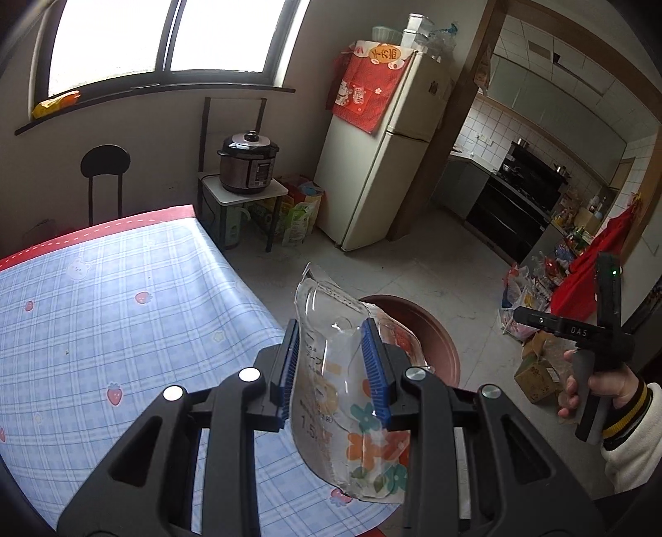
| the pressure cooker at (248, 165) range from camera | 1.03 m. |
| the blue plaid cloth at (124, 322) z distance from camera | 0.27 m. |
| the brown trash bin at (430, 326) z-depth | 0.50 m. |
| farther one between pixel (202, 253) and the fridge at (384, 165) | The fridge at (384, 165). |
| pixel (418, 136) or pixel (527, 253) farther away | Pixel (527, 253). |
